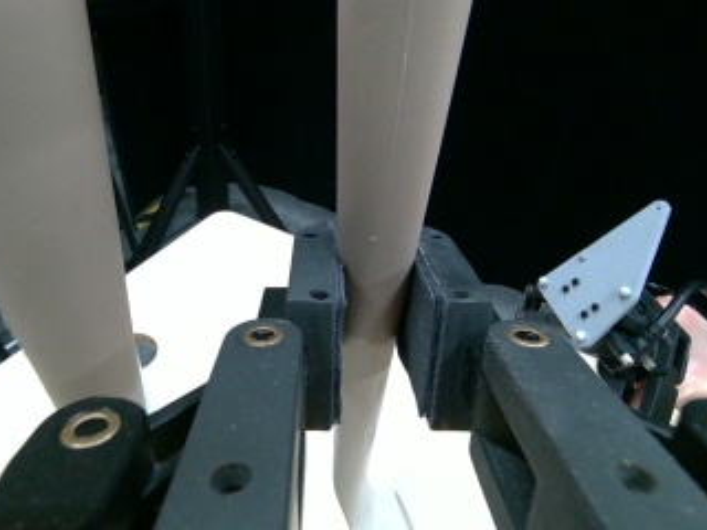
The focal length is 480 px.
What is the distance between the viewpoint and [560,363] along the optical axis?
69mm

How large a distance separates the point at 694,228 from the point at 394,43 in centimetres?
123.7

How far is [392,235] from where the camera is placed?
0.290 feet

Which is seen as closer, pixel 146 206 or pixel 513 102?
pixel 513 102

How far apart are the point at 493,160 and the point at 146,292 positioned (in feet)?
3.013

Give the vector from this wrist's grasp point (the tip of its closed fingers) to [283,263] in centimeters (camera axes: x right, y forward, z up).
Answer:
(-9.0, 46.5, 0.3)

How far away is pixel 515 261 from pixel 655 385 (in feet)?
3.411

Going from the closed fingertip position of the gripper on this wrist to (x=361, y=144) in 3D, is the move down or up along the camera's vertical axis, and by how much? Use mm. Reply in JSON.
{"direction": "up", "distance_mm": 21}

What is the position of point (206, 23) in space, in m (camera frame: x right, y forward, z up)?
(-0.388, 1.245, 0.638)

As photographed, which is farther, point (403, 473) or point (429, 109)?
point (403, 473)

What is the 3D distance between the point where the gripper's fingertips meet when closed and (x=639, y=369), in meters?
0.260

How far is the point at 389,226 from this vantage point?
0.087 m

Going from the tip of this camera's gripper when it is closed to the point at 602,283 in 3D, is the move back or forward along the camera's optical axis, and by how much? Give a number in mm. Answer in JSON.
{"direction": "forward", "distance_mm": 168}

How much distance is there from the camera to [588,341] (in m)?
0.272

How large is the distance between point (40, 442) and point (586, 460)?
62 mm

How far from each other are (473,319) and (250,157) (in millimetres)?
1555

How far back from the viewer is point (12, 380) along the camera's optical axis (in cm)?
40.8

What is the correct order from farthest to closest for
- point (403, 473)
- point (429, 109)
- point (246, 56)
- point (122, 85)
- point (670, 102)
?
1. point (246, 56)
2. point (122, 85)
3. point (670, 102)
4. point (403, 473)
5. point (429, 109)

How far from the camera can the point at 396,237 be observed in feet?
0.292

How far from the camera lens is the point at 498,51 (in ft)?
3.431

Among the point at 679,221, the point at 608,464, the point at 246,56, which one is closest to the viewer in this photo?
the point at 608,464

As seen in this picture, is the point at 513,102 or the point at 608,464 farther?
the point at 513,102

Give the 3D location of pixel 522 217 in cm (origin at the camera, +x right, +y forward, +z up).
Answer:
(42.4, 122.3, 12.0)

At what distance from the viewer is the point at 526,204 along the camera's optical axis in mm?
1198

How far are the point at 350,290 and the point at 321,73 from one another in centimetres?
128.6

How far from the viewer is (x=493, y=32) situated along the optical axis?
1030mm

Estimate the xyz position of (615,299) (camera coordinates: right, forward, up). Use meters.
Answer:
(0.145, 0.271, -0.019)
